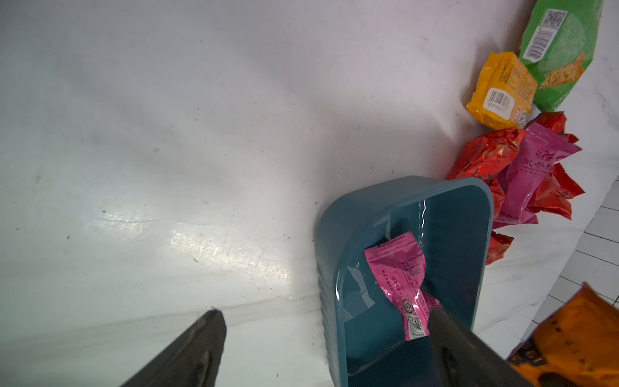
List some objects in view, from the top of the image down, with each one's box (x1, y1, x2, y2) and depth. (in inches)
1. yellow snack package: [466, 52, 537, 130]; 8.3 in
2. red snack packet: [527, 112, 579, 144]; 9.8 in
3. pink snack packet: [495, 123, 582, 224]; 9.5 in
4. red snack packet: [447, 129, 526, 182]; 8.5 in
5. red snack packet: [527, 163, 585, 220]; 11.2 in
6. blue plastic bin: [315, 176, 494, 387]; 8.8 in
7. red snack packet: [485, 179, 505, 218]; 9.7 in
8. red snack packet: [486, 231, 514, 265]; 10.4 in
9. pink snack packet: [364, 232, 438, 341]; 8.3 in

